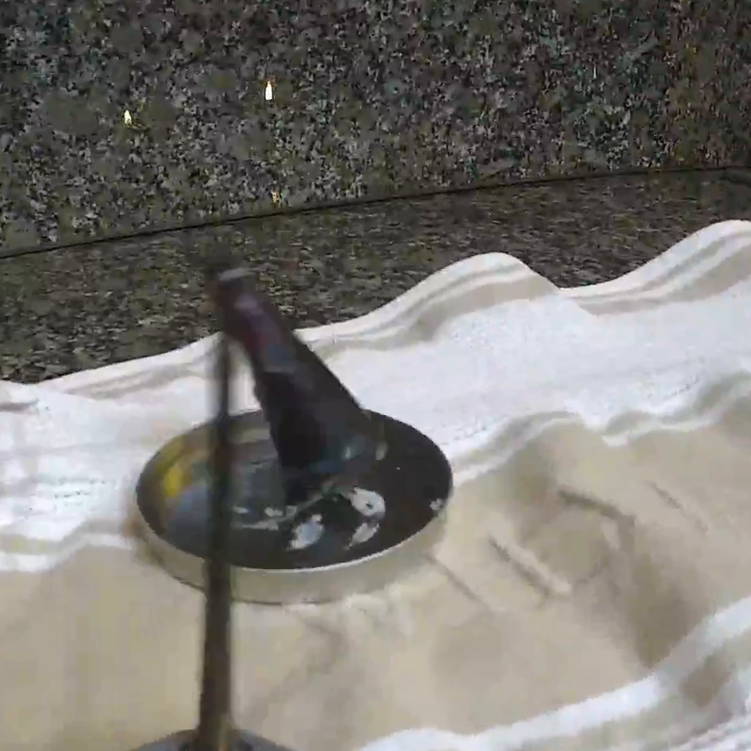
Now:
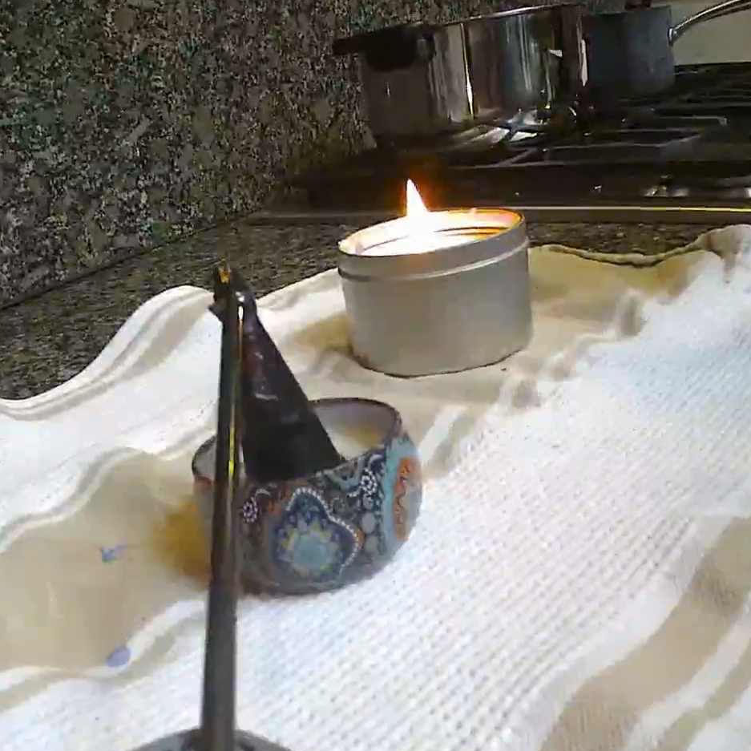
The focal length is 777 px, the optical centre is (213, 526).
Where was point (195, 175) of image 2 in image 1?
[681, 112]
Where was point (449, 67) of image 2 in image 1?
out of view
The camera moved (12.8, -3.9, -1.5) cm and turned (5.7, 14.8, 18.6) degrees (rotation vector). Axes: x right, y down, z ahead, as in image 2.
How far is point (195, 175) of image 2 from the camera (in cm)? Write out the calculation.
In image 1: (681, 112)
Lens distortion: too large to triangulate
Depth by eye: about 73.9 cm
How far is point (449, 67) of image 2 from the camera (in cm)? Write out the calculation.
In image 1: out of view, so can't triangulate
Depth by eye: about 59.9 cm
